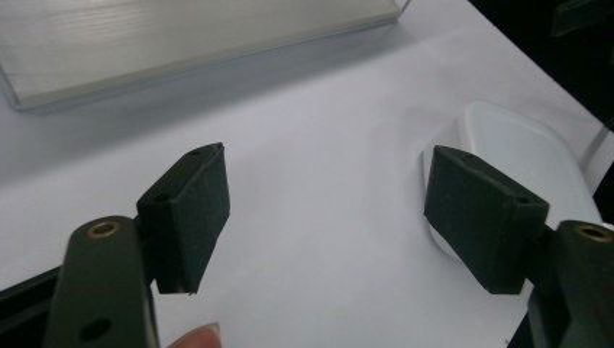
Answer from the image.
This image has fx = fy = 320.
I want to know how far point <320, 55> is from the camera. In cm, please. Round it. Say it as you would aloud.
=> Thirty-two centimetres.
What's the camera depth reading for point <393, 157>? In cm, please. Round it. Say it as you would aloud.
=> Twenty-eight centimetres.
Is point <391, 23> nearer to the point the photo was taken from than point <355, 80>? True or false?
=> False.
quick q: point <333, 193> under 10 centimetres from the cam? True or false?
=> False.
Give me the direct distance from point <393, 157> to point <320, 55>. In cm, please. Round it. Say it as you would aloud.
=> Thirteen centimetres.
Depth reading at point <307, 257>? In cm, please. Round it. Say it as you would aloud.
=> Twenty-one centimetres.
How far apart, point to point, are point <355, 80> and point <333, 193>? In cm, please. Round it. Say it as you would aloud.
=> Fourteen centimetres.
